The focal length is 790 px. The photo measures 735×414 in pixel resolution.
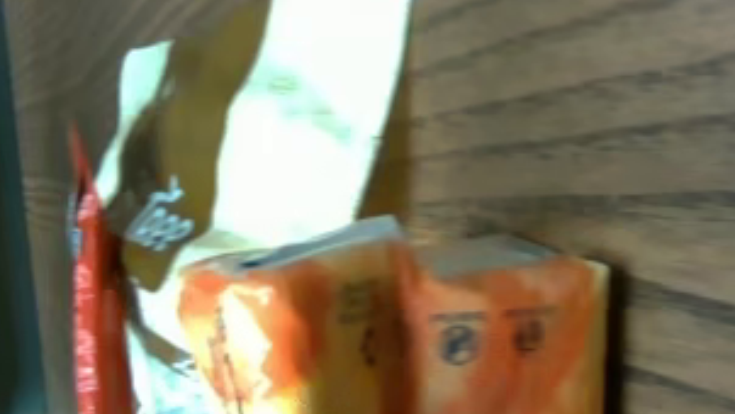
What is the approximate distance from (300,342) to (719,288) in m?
0.045

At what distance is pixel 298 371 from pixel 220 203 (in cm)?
8.2

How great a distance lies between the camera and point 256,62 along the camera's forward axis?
0.161m

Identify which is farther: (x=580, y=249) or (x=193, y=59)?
(x=193, y=59)

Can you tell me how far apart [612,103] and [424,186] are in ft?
0.129

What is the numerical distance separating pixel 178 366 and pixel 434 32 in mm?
80

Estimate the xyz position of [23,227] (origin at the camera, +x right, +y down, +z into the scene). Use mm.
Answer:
(-220, 13, 497)

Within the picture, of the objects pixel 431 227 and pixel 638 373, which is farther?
pixel 431 227

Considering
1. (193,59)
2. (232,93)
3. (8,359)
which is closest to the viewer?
(232,93)

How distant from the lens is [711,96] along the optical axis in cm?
8.5

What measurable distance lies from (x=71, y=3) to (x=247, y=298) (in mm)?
284

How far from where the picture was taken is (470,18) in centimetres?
11.7

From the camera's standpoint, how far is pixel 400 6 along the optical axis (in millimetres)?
129

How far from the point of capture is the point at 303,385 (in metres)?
0.079

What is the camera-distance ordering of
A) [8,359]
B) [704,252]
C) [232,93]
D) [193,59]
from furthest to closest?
[8,359] → [193,59] → [232,93] → [704,252]

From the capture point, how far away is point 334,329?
0.082 m

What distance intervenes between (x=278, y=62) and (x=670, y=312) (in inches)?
3.62

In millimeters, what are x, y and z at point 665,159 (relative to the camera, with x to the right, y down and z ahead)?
(33, -5, 90)

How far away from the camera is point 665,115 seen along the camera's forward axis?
0.089 m

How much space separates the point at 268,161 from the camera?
144 mm

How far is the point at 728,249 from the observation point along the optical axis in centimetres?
8.4

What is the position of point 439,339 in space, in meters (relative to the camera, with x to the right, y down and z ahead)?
(0.008, 0.015, 0.088)
